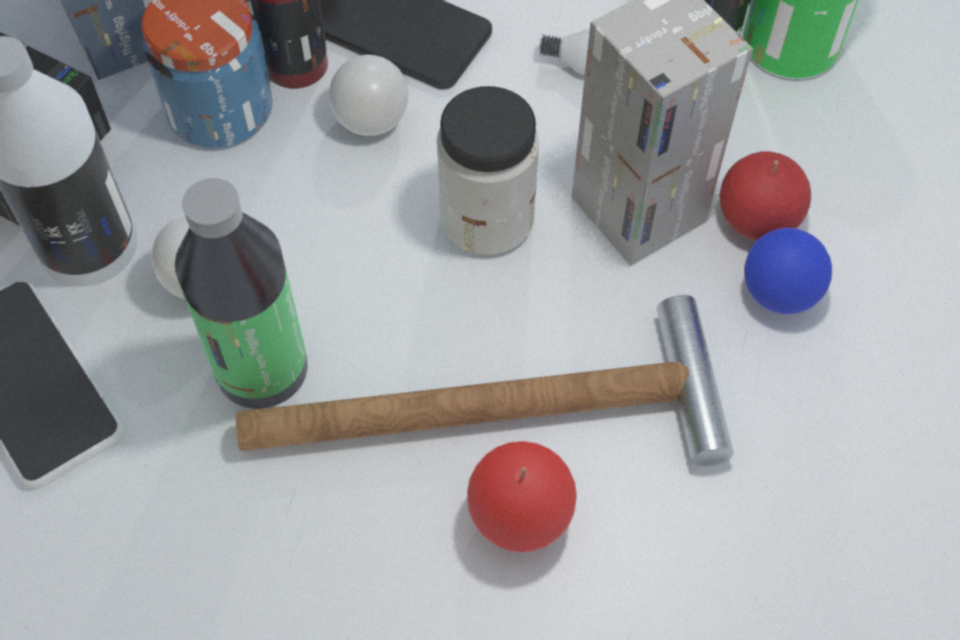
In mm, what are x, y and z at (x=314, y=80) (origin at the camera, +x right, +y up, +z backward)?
(-123, 178, -964)

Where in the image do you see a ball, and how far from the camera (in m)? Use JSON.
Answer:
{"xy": [368, 95], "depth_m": 0.897}

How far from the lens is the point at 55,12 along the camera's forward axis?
1.002 m

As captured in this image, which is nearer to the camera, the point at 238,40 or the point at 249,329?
the point at 249,329

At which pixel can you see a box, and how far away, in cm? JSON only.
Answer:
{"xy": [655, 120], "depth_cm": 75.3}

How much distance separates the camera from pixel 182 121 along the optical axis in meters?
0.911

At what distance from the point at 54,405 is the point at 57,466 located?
0.141 feet

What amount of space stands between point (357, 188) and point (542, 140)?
13.9 centimetres

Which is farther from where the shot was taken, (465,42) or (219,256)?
(465,42)

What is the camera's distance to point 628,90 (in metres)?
0.763

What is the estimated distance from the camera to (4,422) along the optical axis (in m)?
0.818

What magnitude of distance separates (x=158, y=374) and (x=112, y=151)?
190mm

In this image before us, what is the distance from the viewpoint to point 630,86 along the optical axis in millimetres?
758

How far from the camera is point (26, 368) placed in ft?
2.746

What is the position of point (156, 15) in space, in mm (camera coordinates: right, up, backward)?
(-218, 205, -871)

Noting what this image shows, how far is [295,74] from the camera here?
0.950 metres

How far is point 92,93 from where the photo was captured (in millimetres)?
904

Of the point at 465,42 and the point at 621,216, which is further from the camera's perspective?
the point at 465,42

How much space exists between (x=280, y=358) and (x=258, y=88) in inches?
8.78
